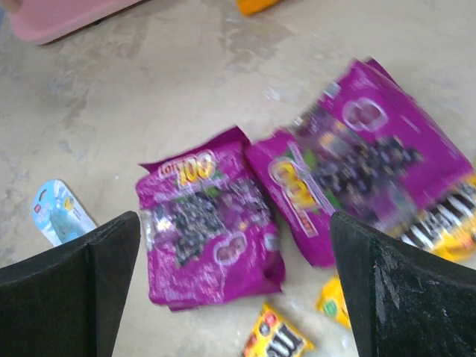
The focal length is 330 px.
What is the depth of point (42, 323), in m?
0.075
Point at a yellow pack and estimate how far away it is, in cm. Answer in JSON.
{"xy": [277, 341], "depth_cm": 30.7}
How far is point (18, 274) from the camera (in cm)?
7.6
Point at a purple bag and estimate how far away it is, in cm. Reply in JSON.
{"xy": [365, 160], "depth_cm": 24.7}
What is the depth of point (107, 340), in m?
0.113
